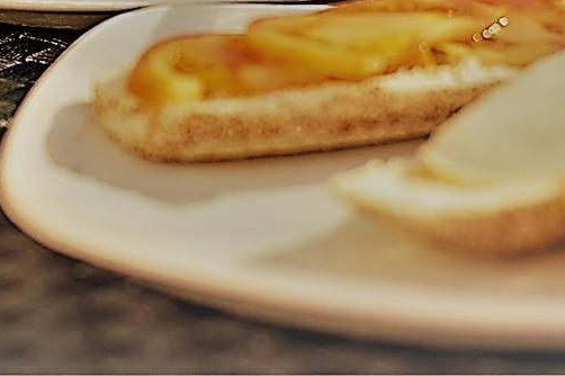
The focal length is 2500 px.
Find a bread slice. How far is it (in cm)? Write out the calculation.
Location: (293, 114)
Edges: (108, 134), (514, 73)
Size in the image = √((514 − 108)² + (134 − 73)²) = 411 px
Physical size ≈ 9.9 cm
Depth = focal length × physical size ÷ size in the image = 2500 × 9.9 ÷ 411 = 60.2 cm
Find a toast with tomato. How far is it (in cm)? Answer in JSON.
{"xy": [348, 72], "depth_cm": 60.8}
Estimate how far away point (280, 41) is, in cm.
61.4
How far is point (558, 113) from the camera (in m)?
0.565
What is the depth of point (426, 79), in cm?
61.2
